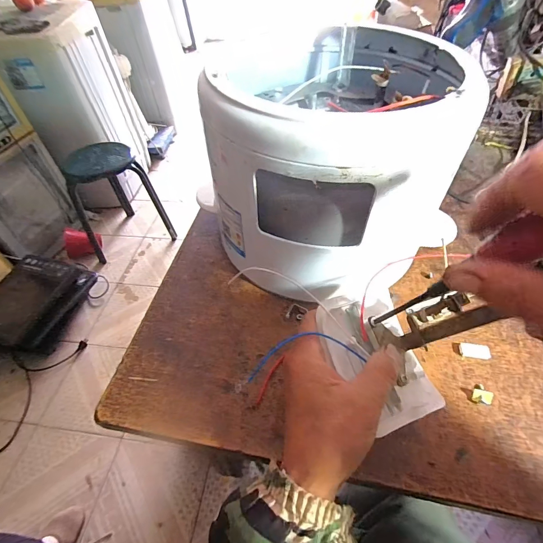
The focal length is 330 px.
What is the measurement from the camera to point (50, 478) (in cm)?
96.3

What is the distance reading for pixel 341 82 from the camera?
1.284 feet

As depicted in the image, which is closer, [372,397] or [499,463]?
[372,397]

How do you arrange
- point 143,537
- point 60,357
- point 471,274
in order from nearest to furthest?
point 471,274 → point 143,537 → point 60,357

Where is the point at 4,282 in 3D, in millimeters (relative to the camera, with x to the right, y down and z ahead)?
(-884, 38, 1084)

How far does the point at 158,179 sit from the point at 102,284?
893mm

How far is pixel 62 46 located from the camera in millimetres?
1250

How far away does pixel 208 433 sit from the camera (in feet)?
0.94

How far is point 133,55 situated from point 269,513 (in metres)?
2.25

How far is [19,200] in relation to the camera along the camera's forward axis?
125.7cm

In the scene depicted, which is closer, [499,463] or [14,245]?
[499,463]

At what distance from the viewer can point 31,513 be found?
0.95m

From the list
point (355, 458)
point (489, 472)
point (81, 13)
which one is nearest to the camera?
point (355, 458)

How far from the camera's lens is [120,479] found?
0.92m

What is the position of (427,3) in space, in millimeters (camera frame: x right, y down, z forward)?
(688, -1180, 1441)

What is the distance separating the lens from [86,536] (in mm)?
840

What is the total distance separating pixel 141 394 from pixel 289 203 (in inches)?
8.78

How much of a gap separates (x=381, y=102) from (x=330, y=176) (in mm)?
188

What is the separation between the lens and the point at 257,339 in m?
0.34

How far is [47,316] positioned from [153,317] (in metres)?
0.95

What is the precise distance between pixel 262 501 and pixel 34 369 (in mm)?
1113

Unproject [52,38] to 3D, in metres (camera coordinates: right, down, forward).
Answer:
(-0.815, -0.865, 1.217)
